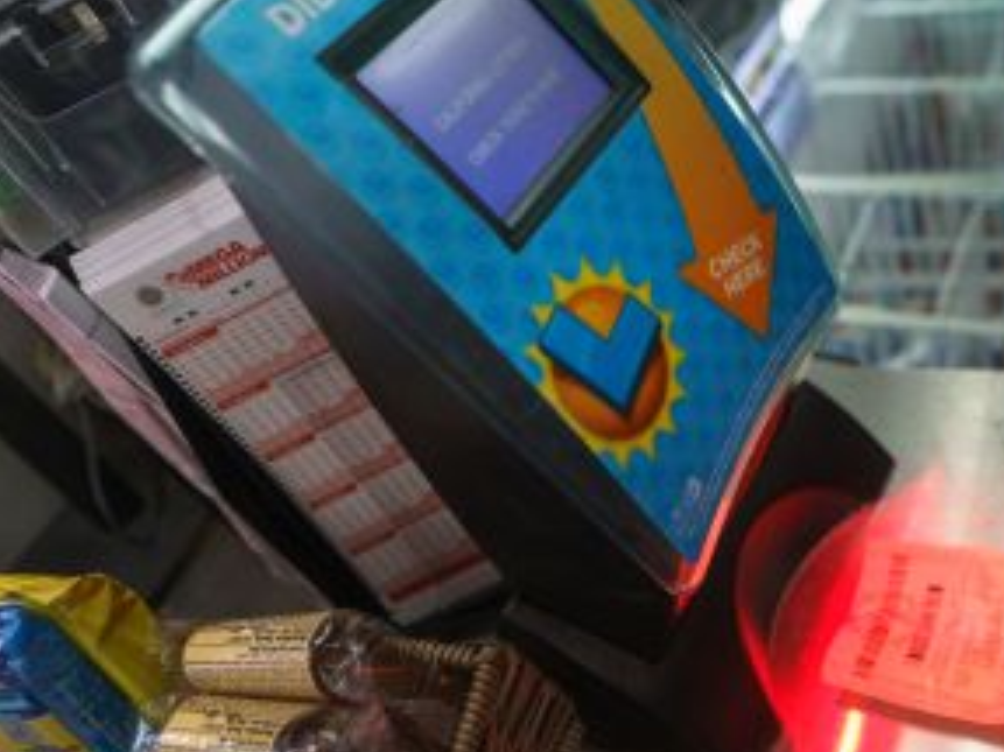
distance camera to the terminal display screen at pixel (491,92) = 40.6 centimetres
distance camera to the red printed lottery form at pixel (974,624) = 50.6 centimetres
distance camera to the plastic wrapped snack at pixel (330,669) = 43.8 centimetres
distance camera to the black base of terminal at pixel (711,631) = 49.0 centimetres
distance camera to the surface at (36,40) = 43.0 centimetres
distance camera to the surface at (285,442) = 49.6 centimetres
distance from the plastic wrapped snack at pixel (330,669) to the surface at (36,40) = 17.9 centimetres
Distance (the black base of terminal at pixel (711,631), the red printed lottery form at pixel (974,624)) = 8.1 centimetres
